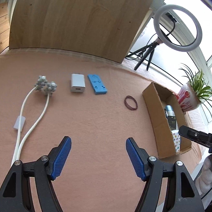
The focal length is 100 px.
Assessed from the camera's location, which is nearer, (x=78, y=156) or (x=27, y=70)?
(x=78, y=156)

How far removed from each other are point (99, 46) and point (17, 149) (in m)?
0.431

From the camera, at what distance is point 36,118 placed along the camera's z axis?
167 mm

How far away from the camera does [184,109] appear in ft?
1.466

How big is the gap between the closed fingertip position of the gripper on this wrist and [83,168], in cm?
8.5

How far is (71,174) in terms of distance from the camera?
140 mm

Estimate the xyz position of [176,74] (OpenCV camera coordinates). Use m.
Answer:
(0.648, -0.296, 0.729)

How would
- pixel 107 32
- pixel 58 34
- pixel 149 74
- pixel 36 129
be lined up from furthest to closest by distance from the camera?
pixel 149 74, pixel 107 32, pixel 58 34, pixel 36 129

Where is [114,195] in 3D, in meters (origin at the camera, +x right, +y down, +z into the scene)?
(0.021, 0.179, 0.143)

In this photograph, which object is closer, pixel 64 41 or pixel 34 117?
pixel 34 117

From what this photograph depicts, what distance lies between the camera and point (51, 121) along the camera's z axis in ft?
0.590

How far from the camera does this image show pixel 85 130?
0.660 ft

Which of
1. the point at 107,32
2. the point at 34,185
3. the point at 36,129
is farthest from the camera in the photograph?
the point at 107,32

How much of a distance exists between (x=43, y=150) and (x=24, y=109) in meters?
0.099

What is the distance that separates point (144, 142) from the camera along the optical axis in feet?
0.812

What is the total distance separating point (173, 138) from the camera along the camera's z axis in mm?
236

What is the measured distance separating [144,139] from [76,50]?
1.320 feet

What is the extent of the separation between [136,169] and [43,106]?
0.684 ft

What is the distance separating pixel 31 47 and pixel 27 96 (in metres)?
0.296

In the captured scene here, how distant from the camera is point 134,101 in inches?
12.67

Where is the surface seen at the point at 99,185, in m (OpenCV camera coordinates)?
(-0.009, 0.151, 0.147)

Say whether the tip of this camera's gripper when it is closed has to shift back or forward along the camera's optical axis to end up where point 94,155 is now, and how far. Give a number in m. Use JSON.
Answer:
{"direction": "forward", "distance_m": 0.051}

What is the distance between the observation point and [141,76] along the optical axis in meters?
0.444

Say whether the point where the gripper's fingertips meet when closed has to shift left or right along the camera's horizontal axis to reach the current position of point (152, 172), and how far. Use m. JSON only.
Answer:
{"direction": "right", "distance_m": 0.045}

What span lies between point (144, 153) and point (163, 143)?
209 millimetres

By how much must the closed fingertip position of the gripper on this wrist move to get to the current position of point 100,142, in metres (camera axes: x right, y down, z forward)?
(-0.001, 0.035, 0.071)

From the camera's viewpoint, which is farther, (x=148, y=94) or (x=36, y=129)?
(x=148, y=94)
